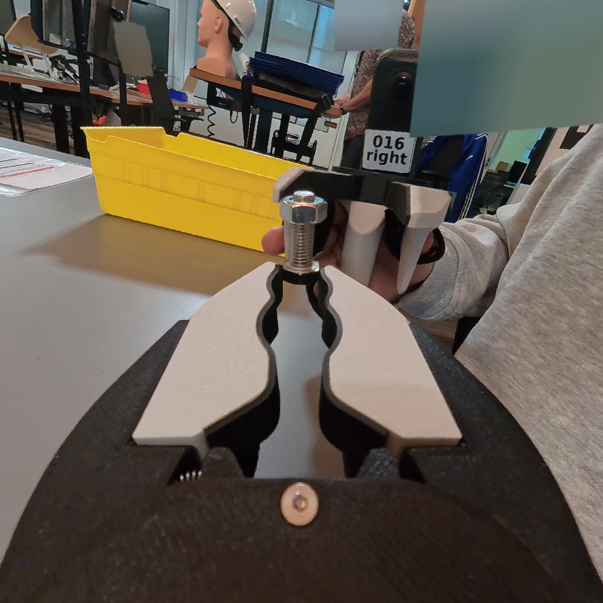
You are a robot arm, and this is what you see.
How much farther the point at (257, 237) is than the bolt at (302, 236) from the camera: thirty centimetres.
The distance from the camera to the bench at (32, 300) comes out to twenty-five centimetres.
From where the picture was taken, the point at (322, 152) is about four hundred forty centimetres away.
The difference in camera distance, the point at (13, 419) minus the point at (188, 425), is eleven centimetres.
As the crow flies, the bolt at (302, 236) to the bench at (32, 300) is twenty-five centimetres.
